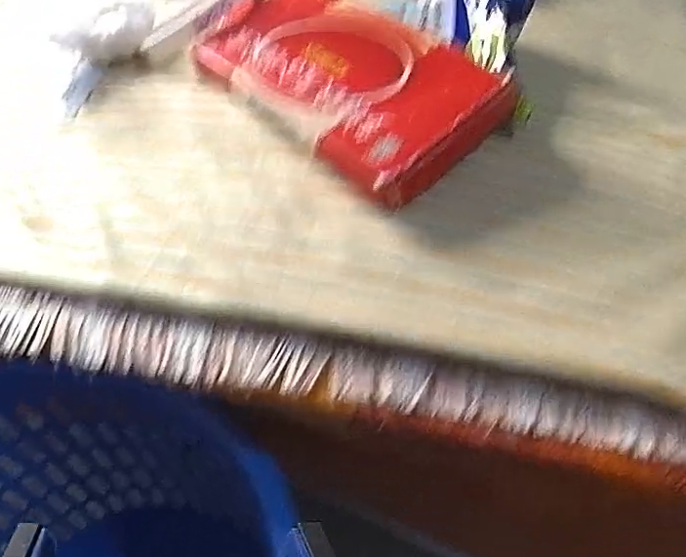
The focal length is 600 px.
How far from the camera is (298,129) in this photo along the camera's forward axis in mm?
241

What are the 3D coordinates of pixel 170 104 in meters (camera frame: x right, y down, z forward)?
(-0.080, -0.087, 0.278)

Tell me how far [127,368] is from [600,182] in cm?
20.5

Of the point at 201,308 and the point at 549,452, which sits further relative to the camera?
the point at 201,308

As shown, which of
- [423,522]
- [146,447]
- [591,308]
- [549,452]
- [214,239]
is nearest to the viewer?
[549,452]

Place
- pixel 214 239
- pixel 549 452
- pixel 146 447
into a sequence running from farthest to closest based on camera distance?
pixel 146 447 > pixel 214 239 > pixel 549 452

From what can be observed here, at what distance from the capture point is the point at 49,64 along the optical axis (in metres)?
0.320

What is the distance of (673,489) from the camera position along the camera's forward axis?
0.567 feet

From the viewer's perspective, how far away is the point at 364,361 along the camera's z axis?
0.198 meters

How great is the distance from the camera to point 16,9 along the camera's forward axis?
387 millimetres

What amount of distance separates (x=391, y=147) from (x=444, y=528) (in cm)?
18.0

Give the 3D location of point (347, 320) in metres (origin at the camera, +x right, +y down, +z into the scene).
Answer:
(0.002, 0.014, 0.201)

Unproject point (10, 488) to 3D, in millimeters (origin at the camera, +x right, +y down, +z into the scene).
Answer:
(-203, 128, 313)

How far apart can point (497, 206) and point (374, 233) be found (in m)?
0.051

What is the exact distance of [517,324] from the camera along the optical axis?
0.200 m

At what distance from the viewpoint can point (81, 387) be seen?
10.92 inches

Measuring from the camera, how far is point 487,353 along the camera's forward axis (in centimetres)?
19.3

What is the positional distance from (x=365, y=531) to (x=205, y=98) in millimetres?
333

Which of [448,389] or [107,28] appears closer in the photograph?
[448,389]

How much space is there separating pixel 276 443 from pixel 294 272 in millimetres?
75

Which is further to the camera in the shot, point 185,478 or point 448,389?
point 185,478

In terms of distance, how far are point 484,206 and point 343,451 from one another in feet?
0.358

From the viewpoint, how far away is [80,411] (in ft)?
0.967
